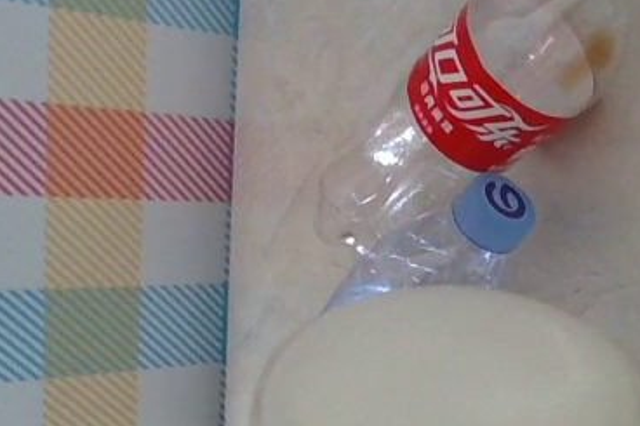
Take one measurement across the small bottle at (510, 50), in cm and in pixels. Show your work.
Real size ≈ 5.9 cm
Opposite edges: (461, 9), (581, 110)
Size in pixels = √((581 - 461)² + (110 - 9)²) = 157 px
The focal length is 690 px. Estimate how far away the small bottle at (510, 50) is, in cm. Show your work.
Distance = focal length · real size / size in pixels = 690 · 5.9 / 157 = 25.9 cm
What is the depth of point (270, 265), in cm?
58.7
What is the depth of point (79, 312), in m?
0.660
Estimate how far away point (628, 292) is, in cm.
26.6
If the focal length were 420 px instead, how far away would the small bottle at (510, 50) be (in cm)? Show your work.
Distance = focal length · real size / size in pixels = 420 · 5.9 / 157 = 15.8 cm
